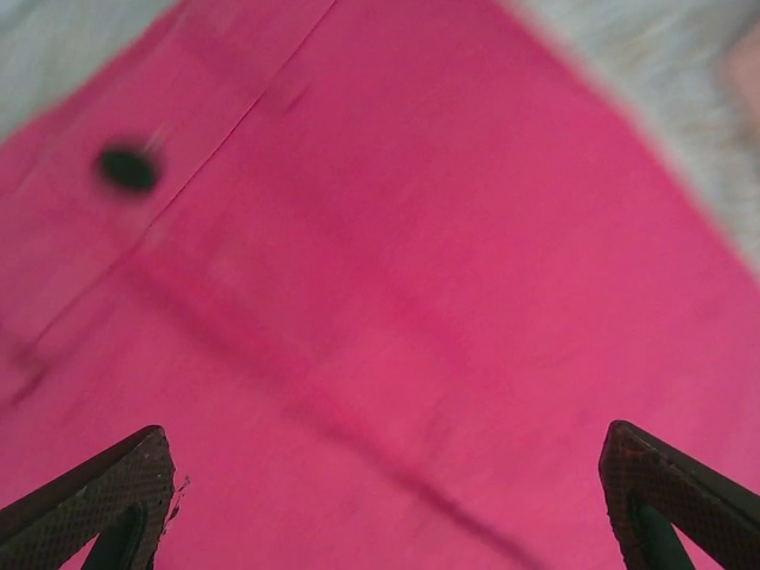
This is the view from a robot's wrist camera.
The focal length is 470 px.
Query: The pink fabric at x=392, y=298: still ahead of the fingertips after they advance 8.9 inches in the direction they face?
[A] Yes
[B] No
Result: [B] No
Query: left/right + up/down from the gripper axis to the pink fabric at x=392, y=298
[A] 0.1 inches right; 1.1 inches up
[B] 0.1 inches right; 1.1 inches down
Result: [B] 0.1 inches right; 1.1 inches down
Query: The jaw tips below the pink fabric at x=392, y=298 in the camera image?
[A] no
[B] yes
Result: [B] yes
